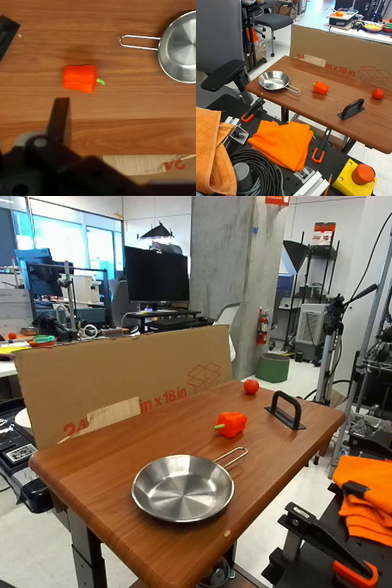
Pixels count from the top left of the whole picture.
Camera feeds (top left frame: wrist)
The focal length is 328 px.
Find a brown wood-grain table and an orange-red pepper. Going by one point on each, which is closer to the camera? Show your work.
Brown wood-grain table: at (17, 104), depth ≈ 61.6 cm
Orange-red pepper: at (80, 78), depth ≈ 55.8 cm
Comparison: 55.8 < 61.6
Answer: orange-red pepper
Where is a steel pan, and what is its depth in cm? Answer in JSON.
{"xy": [195, 46], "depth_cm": 57.9}
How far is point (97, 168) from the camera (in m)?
0.093
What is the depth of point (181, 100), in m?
0.636
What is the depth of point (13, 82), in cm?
59.4
